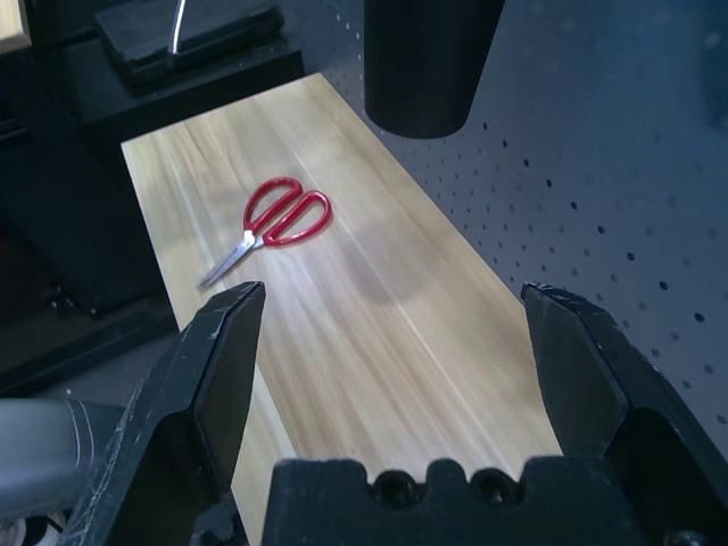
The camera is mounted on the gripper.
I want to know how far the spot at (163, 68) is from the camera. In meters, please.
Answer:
approximately 0.828 meters
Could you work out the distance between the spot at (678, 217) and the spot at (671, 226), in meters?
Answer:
approximately 0.008 meters
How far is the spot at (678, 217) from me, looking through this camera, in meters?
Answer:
approximately 0.234 meters
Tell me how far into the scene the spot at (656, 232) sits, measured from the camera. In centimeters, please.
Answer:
approximately 25.0 centimeters
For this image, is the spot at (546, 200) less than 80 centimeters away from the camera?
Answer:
yes
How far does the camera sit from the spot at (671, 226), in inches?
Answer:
approximately 9.5 inches
